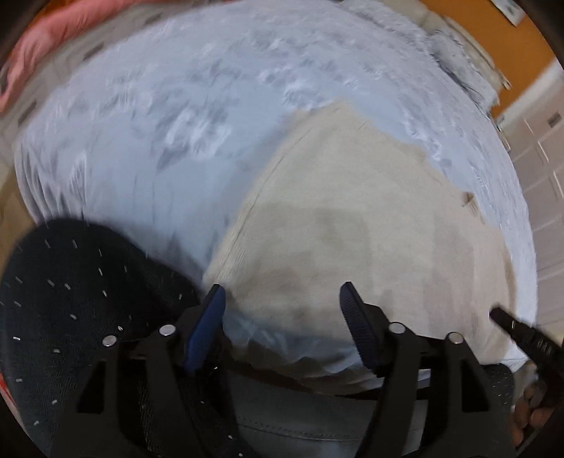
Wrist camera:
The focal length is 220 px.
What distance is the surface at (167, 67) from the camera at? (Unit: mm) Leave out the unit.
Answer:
227
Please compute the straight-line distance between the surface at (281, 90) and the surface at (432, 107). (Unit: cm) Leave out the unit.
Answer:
46.8
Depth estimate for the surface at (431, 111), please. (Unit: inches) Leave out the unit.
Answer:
15.8
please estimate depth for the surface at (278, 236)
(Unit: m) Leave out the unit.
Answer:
0.166
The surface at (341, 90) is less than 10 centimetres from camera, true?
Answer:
no
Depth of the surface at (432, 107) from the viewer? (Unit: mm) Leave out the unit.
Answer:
417
